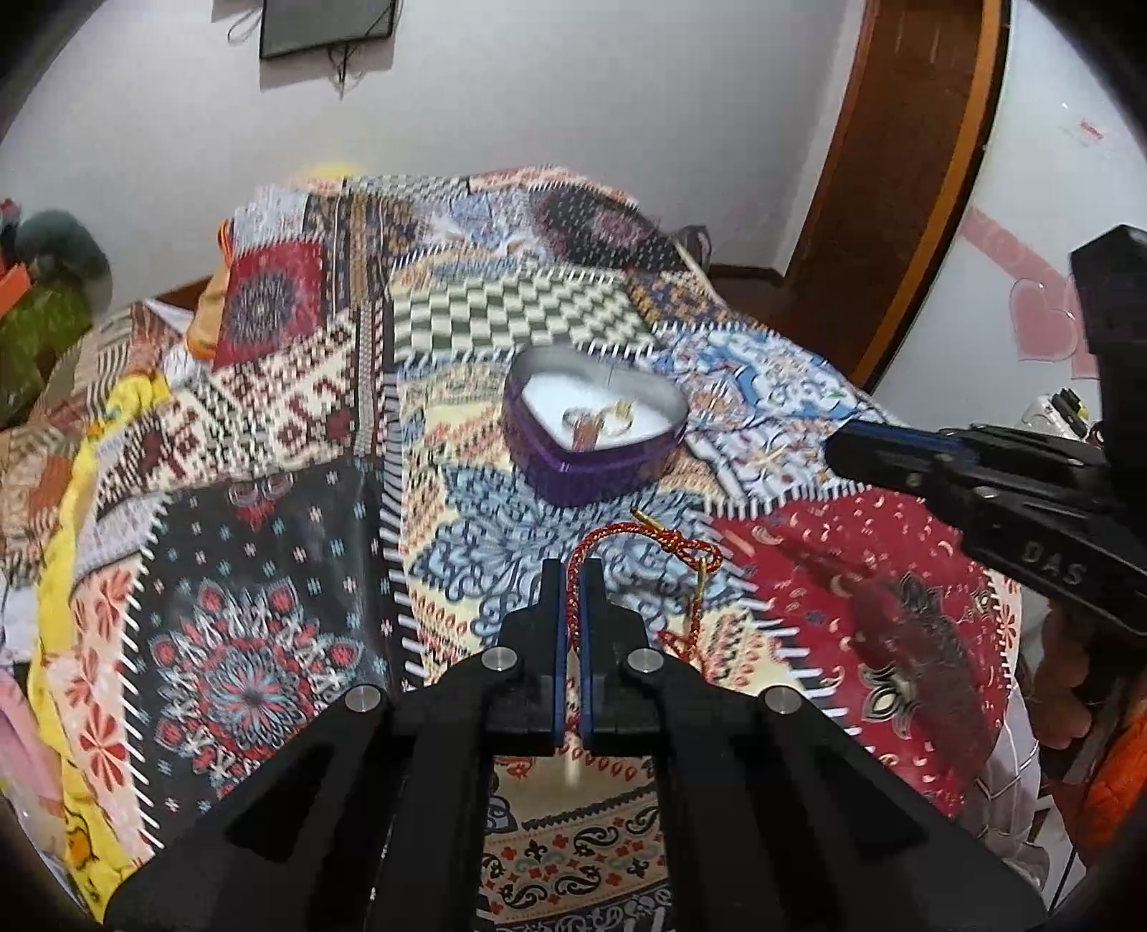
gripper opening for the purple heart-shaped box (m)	0.088
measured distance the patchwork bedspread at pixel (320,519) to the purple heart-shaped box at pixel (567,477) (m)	0.119
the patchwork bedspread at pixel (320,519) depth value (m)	0.183
